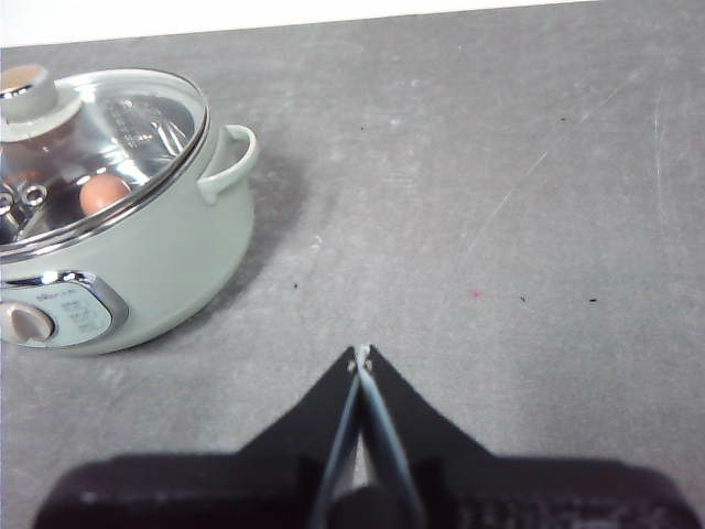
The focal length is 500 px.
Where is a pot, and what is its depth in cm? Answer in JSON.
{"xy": [133, 259], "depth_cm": 35.0}
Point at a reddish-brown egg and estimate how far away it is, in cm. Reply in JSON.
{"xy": [105, 195], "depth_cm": 42.4}
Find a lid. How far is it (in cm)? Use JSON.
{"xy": [105, 144], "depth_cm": 47.6}
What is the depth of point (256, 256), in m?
0.476
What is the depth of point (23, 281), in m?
0.326
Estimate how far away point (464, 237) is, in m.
0.452
